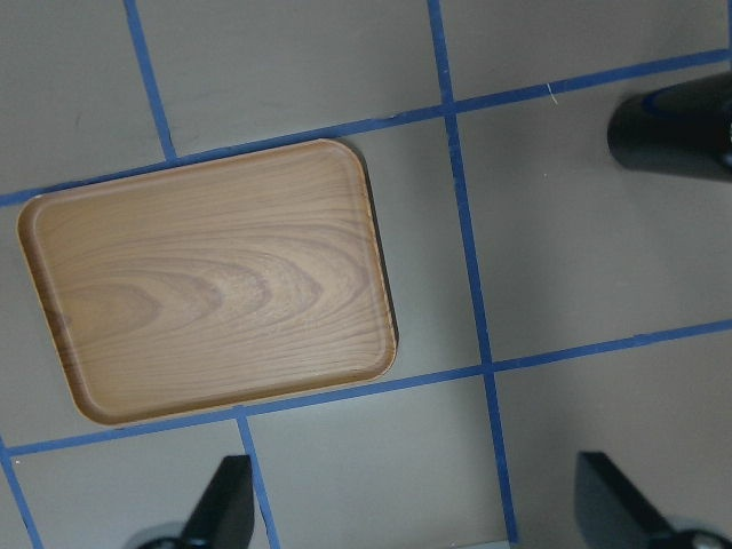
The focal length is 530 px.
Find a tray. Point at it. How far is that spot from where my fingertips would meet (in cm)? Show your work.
Where the fingertips would meet: pixel (410, 466), depth ≈ 16.0 cm
Tray: pixel (220, 283), depth ≈ 48.0 cm
Ahead = object depth - fingertip depth = 48.0 - 16.0 = 32.0 cm
Right of the fingertips ≈ -14.9 cm
Down from the fingertips ≈ -5.0 cm
Straight-line distance = √(ahead² + right² + down²) = √(32.0² + (-14.9)² + (-5.0)²) = 35.7 cm
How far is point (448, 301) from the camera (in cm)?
48.6
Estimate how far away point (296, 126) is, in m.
0.45
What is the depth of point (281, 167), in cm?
45.7
